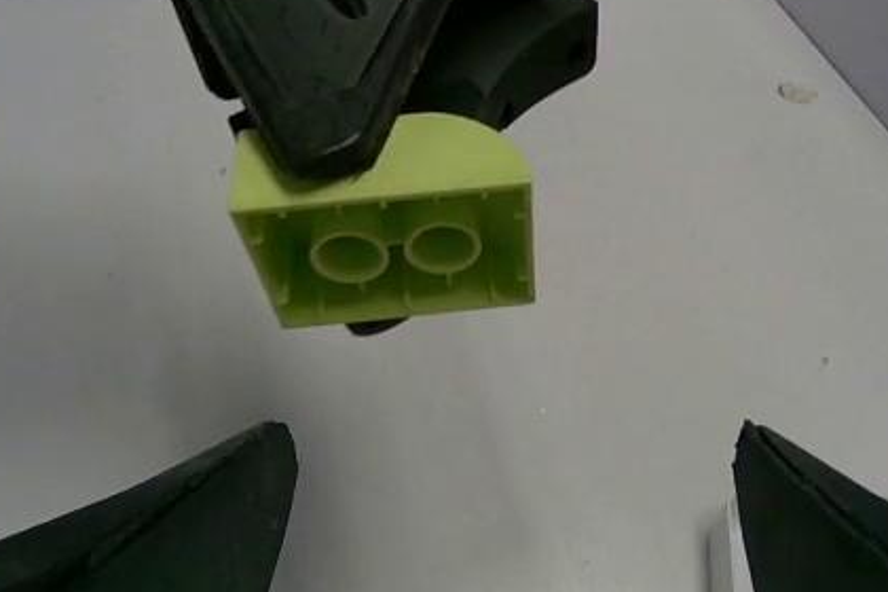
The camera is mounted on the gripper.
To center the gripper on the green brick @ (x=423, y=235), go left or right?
left
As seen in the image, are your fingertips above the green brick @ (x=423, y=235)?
no
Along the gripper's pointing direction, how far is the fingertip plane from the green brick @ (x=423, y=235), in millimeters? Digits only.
24
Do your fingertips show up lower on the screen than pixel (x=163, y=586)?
no
